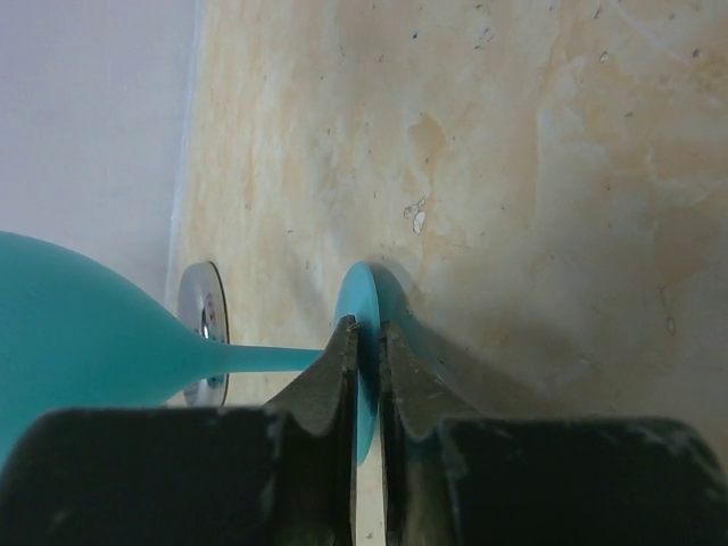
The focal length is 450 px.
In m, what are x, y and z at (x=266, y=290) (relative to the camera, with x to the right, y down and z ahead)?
(-0.068, 0.011, 0.292)

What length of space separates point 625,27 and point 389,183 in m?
0.090

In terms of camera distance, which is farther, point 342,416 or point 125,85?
point 125,85

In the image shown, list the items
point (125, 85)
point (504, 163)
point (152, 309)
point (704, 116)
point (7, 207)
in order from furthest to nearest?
point (7, 207), point (125, 85), point (152, 309), point (504, 163), point (704, 116)

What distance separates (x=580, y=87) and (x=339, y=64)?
0.127m

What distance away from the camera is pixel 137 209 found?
602 mm

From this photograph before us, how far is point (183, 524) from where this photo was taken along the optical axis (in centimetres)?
2.9

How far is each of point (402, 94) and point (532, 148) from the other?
0.210 feet

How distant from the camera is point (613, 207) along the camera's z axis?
93 millimetres

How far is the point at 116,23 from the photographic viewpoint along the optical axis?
0.459 m

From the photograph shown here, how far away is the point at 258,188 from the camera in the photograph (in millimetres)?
303

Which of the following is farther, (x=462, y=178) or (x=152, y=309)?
(x=152, y=309)

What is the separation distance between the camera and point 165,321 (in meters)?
0.165

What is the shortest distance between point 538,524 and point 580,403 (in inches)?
3.19

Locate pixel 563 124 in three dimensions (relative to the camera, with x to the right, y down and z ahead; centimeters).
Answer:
(4.5, -3.5, 10.2)

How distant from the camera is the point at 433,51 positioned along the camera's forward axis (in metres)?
0.142

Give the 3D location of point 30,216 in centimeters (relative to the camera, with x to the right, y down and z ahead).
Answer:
(-42.8, -7.2, 55.3)

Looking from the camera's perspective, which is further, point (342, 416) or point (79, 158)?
point (79, 158)

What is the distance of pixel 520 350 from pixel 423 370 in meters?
0.032

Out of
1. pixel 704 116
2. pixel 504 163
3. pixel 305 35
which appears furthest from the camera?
pixel 305 35

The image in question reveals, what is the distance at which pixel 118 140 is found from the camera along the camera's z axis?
1.759 ft

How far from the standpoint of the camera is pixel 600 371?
96mm

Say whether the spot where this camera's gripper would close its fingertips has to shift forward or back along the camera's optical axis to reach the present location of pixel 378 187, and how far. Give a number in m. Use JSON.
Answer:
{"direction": "forward", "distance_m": 0.023}

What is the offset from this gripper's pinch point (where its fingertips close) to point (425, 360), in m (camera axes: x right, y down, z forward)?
(0.018, 0.010, -0.001)

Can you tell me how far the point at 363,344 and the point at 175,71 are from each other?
1.626ft

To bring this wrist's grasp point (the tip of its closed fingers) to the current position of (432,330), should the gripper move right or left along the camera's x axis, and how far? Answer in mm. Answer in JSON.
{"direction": "right", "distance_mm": 20}

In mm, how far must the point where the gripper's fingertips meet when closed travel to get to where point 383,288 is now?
25
